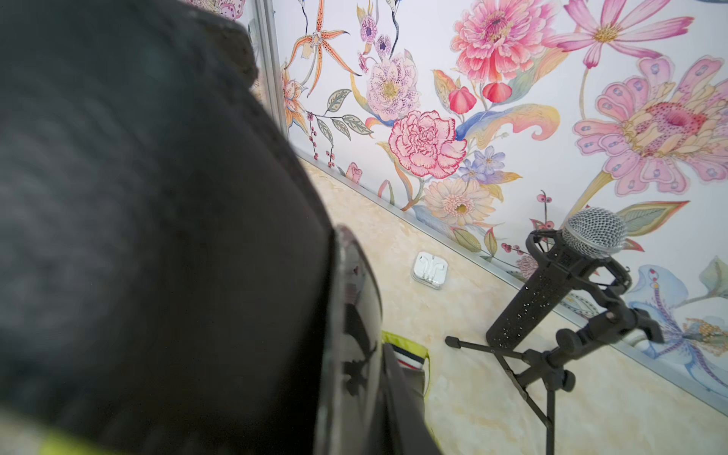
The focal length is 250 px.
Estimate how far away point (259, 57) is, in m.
0.634
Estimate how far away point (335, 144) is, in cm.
64.9
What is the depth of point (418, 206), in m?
0.573
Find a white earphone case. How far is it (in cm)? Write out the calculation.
Position in the image: (429, 270)
Opposite edges: (413, 264), (446, 276)
Apparent size = sqrt((446 - 413)^2 + (276 - 264)^2) = 35 px
Real size ≈ 6.1 cm
Distance = focal length * real size / apparent size = 250 * 6.1 / 35 = 43.6 cm
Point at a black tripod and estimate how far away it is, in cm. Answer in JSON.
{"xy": [570, 345], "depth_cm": 24.8}
